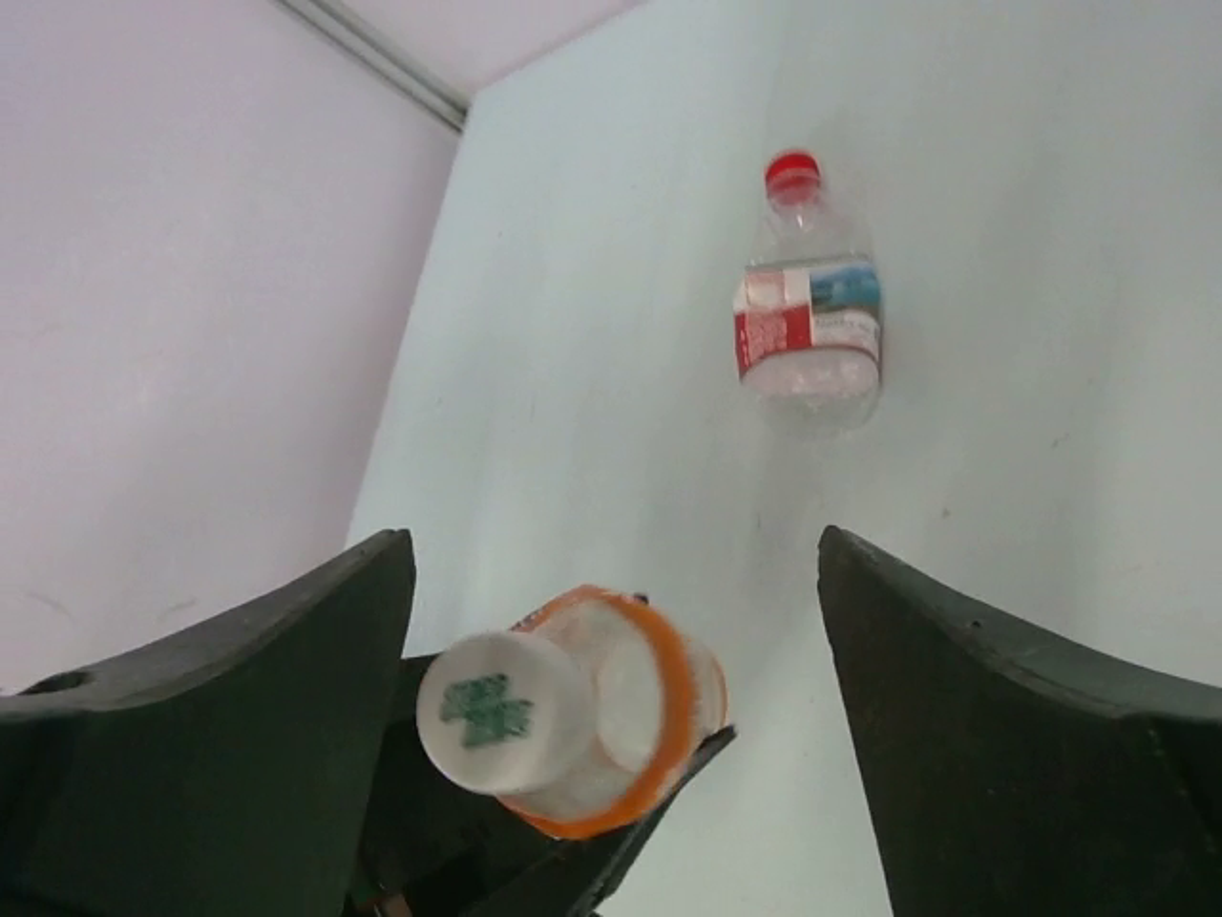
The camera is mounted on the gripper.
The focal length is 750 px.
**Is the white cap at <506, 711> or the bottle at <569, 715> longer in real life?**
The bottle

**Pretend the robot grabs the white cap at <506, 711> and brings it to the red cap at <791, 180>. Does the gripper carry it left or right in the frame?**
Right

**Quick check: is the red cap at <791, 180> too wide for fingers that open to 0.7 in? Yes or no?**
Yes

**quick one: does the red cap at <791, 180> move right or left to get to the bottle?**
Left

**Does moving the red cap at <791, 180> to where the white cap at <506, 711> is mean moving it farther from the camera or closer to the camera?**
Closer

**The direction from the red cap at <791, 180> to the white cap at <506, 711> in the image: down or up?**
Down

